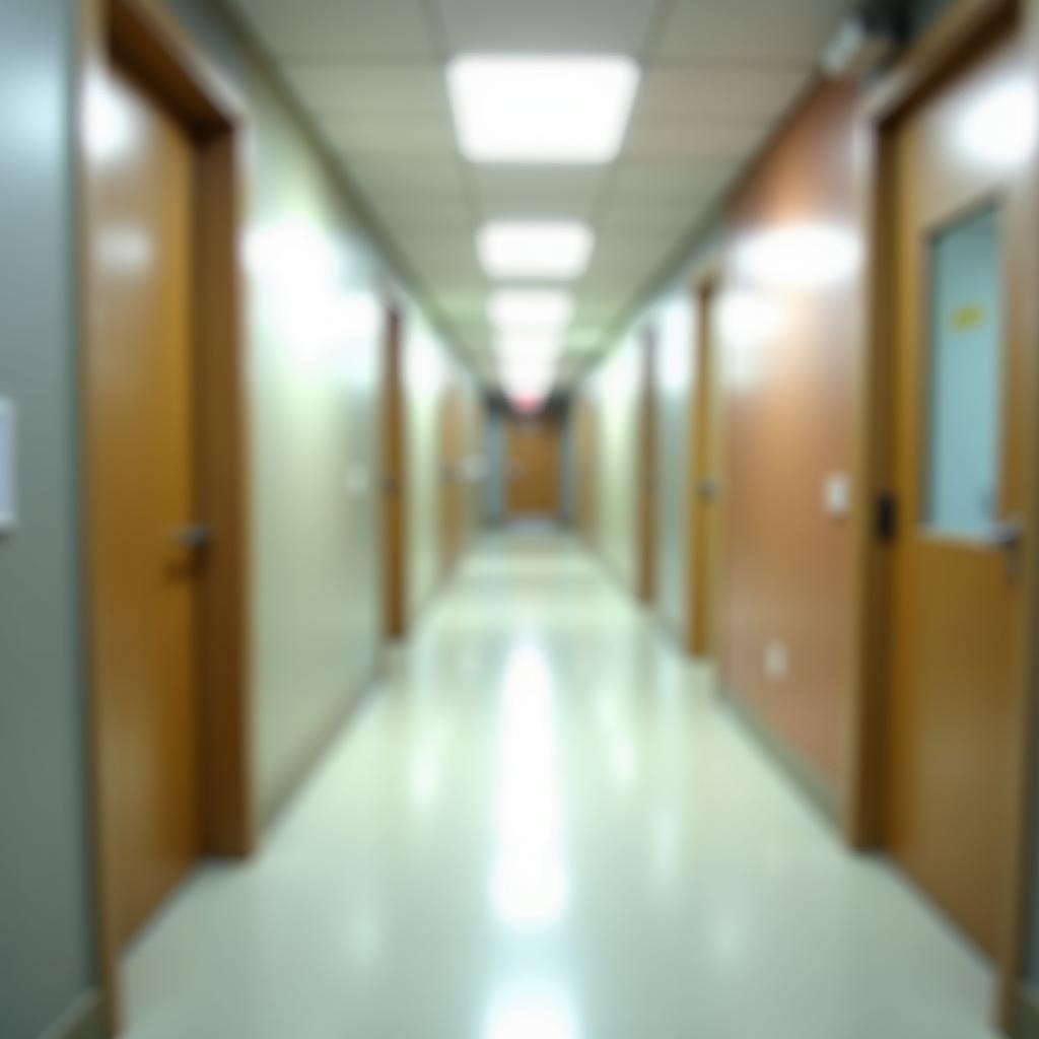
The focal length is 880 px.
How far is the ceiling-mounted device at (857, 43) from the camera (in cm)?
253.9
